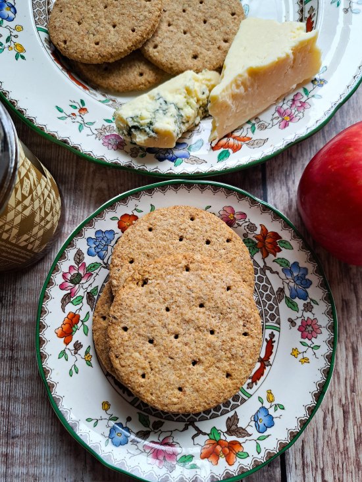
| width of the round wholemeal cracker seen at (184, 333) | 0.073 m |
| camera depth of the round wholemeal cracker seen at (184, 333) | 0.349 m |
